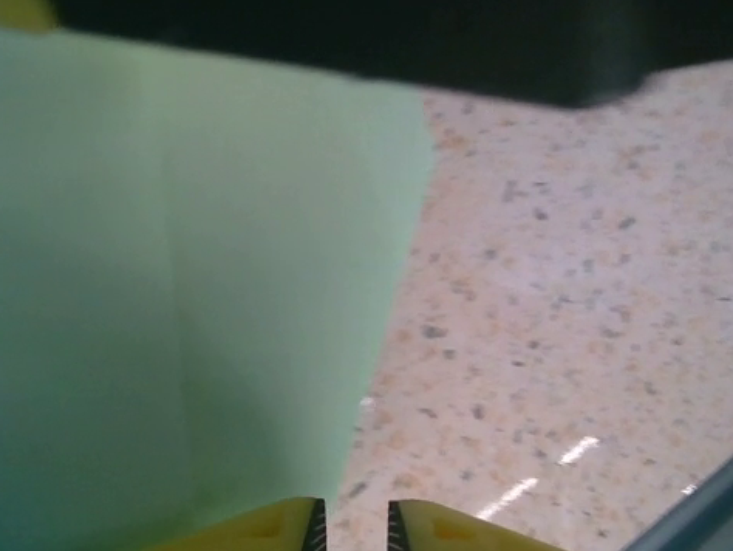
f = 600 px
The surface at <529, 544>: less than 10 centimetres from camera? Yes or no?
Yes
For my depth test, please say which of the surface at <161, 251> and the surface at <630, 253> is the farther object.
The surface at <630, 253>
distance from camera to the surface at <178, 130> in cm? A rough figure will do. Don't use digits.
Nine centimetres
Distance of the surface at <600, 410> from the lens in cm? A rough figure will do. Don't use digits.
Sixteen centimetres
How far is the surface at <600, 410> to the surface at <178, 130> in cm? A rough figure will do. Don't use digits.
Thirteen centimetres
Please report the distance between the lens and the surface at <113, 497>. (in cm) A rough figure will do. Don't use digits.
Nine centimetres
